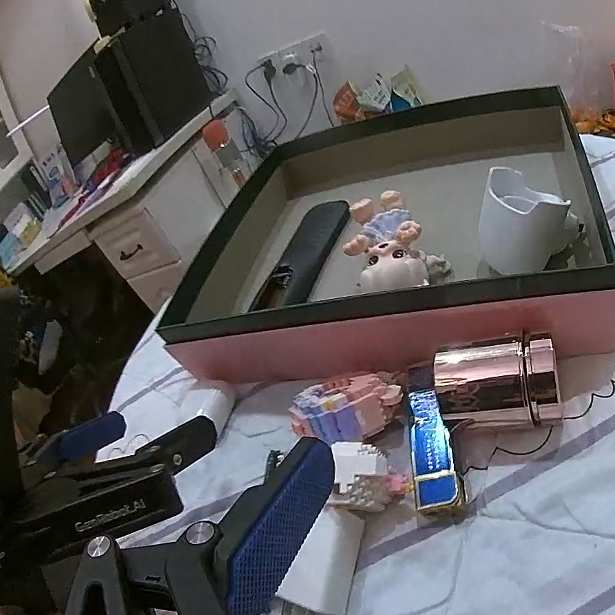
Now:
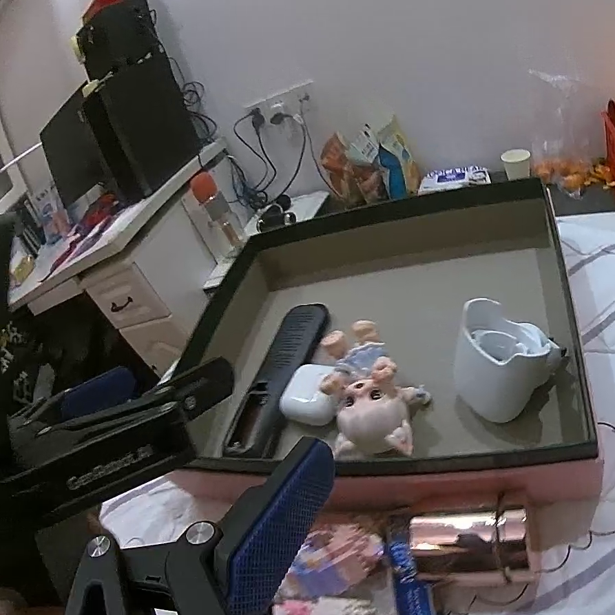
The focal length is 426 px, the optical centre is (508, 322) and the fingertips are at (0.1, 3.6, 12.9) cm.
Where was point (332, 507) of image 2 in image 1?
[352, 367]
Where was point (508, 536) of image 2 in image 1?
[535, 368]
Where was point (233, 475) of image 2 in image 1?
[254, 333]
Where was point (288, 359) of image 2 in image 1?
[311, 245]
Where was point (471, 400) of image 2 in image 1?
[493, 260]
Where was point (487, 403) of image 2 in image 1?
[509, 258]
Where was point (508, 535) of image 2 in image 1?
[535, 367]
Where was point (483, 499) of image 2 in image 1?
[508, 333]
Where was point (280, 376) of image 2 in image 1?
[303, 258]
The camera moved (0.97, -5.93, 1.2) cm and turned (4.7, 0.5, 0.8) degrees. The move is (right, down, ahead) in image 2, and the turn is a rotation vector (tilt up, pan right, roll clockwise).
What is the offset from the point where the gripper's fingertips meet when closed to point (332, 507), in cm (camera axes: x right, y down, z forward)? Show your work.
Same point in image 1: (352, 367)
Lens distortion: too large to triangulate
Estimated depth ~ 20.6 cm
Right of the camera ~ -9.8 cm
Down from the camera ~ 10.3 cm
Offset = (right, down, depth) - fingertips = (-9.8, 10.3, 20.6) - (0.1, 3.6, 12.9) = (-9.9, 6.7, 7.7) cm
Between the fingers? no
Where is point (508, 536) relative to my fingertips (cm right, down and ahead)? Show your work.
Same point in image 1: (535, 368)
Lens distortion: too large to triangulate
Estimated depth ~ 16.0 cm
Right of the camera ~ 0.0 cm
Down from the camera ~ 8.8 cm
Offset = (right, down, depth) - fingertips = (0.0, 8.8, 16.0) - (0.1, 3.6, 12.9) = (-0.1, 5.2, 3.1) cm
Between the fingers? no
